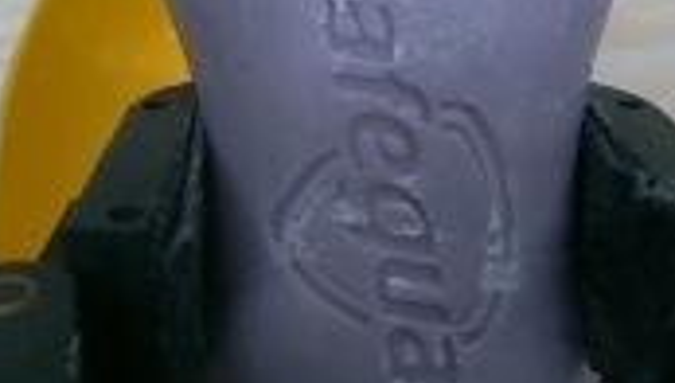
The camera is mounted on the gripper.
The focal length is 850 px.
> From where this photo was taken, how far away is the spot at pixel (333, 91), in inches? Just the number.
3.1
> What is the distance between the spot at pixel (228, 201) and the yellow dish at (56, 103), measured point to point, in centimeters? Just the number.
6.4
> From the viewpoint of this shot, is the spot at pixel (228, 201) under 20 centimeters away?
Yes
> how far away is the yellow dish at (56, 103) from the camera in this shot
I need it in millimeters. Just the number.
138
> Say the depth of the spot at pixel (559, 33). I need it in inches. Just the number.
3.2
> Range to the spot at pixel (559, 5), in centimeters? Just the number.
8.0
